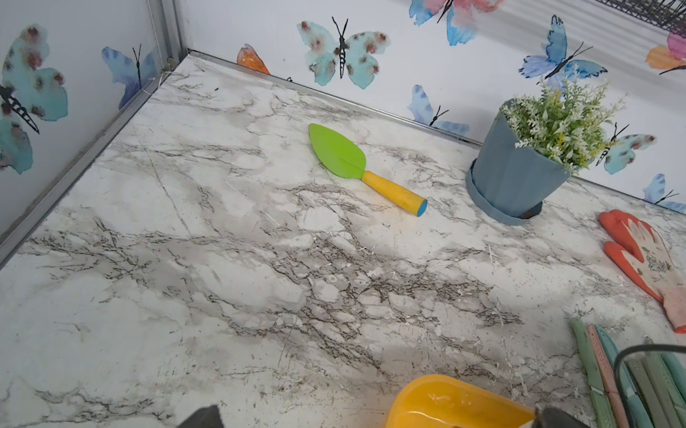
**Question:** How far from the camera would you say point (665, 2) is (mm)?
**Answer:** 389 mm

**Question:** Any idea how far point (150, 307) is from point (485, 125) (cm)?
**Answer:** 59.8 cm

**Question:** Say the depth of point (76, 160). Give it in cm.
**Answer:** 46.8 cm

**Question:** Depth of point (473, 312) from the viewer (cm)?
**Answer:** 37.5 cm

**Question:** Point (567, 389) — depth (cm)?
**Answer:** 33.5 cm

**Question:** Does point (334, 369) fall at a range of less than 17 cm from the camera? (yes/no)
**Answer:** no

